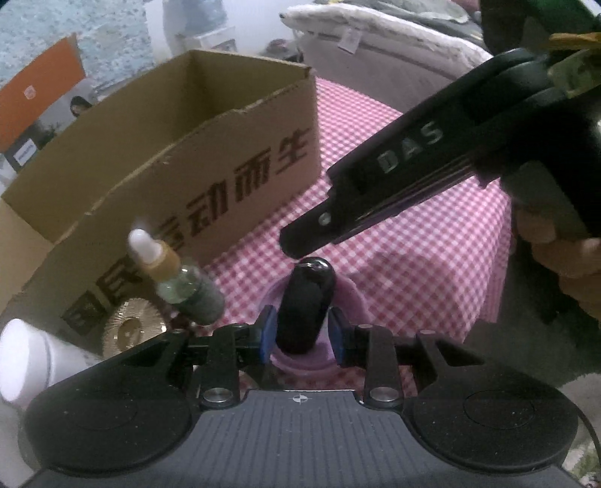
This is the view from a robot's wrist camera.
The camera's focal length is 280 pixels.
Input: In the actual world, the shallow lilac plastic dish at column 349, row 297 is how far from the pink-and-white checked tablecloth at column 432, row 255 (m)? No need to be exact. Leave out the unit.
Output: 0.08
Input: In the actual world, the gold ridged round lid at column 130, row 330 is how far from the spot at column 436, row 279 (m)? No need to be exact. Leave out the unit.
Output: 0.22
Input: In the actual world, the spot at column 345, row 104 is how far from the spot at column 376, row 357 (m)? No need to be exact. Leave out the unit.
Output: 0.34
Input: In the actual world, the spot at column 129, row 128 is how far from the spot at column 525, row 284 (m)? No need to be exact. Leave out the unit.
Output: 1.06
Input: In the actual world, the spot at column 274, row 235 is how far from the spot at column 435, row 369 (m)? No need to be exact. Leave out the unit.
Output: 0.18
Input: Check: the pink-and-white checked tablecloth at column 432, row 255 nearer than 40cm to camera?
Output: yes
